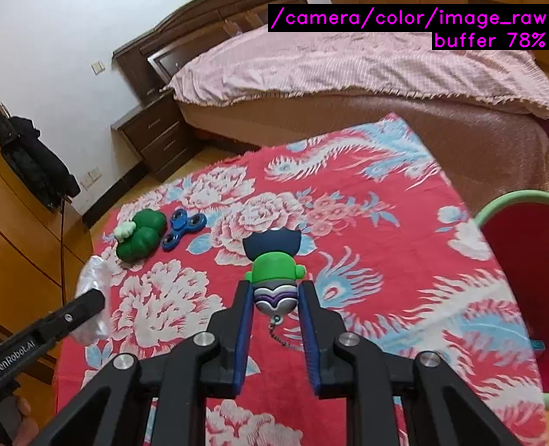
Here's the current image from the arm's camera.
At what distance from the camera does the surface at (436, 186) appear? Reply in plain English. About 25.5 cm.
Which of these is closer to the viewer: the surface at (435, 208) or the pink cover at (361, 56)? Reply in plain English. That would be the surface at (435, 208).
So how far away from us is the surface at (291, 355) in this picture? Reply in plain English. It's about 19.8 cm away.
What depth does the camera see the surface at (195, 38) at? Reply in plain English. It's about 168.9 cm away.
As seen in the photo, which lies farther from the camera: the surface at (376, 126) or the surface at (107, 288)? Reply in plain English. The surface at (376, 126) is farther.
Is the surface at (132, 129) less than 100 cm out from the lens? no
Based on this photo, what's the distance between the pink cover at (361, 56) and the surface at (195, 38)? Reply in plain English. The distance is about 159.4 cm.
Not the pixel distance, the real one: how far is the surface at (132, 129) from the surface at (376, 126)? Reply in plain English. Looks like 158.9 cm.
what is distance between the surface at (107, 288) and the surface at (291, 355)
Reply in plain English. Approximately 15.9 cm.
